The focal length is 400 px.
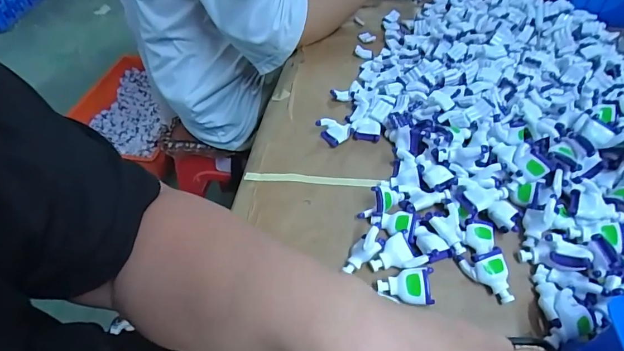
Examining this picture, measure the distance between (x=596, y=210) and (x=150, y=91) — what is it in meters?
1.71

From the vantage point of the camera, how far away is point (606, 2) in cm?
57.6

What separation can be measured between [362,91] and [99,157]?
1.010 ft

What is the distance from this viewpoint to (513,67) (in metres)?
0.43

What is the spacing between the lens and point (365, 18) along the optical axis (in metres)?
0.63

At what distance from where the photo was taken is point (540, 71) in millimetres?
416

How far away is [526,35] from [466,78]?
135 millimetres

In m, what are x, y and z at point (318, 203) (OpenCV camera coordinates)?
(0.006, 0.026, 0.378)

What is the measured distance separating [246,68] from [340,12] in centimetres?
20.0

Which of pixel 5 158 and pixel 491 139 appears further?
pixel 491 139

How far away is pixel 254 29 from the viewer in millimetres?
553

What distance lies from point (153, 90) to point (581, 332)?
173.1cm

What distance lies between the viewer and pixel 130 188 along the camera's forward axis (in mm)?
288

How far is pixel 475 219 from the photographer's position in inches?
13.46

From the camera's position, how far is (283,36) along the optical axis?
55.3cm

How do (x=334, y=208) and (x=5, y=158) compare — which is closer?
(x=5, y=158)

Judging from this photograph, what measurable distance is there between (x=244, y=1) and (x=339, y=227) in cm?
34.3

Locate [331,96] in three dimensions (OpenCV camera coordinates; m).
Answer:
(0.024, -0.096, 0.492)

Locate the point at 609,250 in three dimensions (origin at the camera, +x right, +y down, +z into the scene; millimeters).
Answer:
(223, 56, 301)

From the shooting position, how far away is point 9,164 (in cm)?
18.5

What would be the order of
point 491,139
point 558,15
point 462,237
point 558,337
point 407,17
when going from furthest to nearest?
1. point 407,17
2. point 558,15
3. point 491,139
4. point 462,237
5. point 558,337

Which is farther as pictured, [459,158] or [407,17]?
[407,17]

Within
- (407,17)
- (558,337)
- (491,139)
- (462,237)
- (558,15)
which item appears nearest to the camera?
(558,337)
